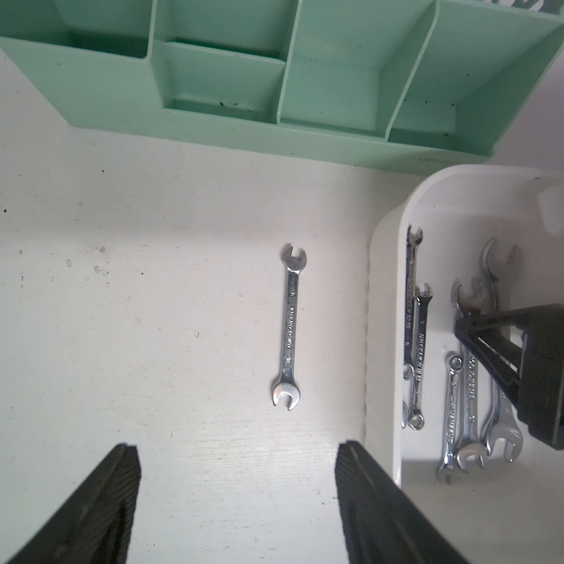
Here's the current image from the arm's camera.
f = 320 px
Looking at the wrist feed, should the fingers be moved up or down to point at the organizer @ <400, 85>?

Move the hand up.

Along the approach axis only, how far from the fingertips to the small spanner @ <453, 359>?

Approx. 0.148 meters.

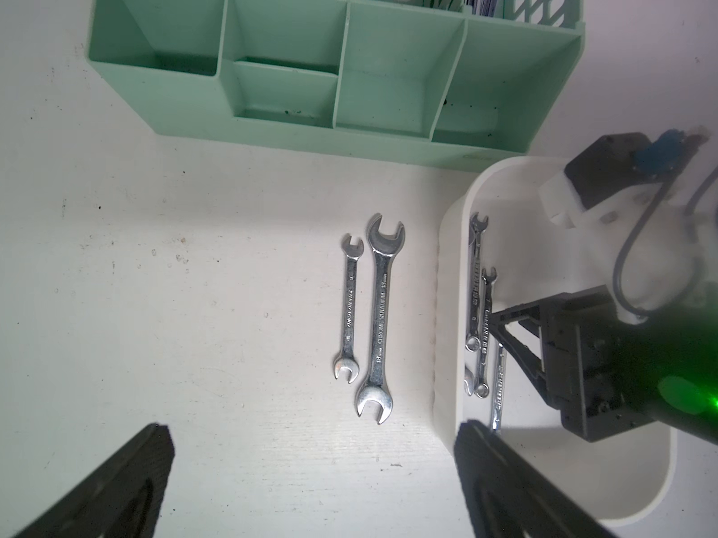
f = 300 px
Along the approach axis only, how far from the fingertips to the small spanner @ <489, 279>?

Approx. 0.183 meters.

